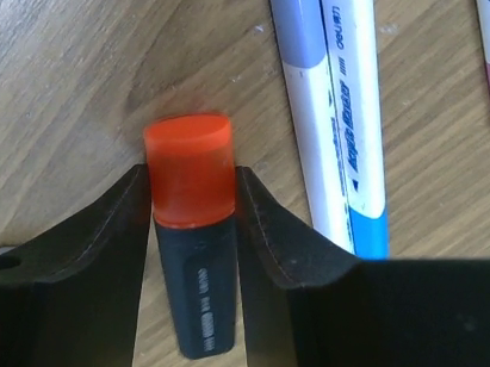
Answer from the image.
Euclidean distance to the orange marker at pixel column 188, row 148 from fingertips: 2.1 cm
